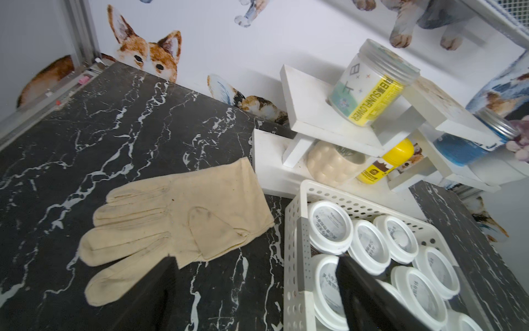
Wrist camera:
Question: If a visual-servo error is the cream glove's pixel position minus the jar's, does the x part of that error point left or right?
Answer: left

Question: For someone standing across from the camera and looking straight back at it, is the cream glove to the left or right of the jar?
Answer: right

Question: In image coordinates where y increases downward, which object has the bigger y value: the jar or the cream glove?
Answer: the cream glove

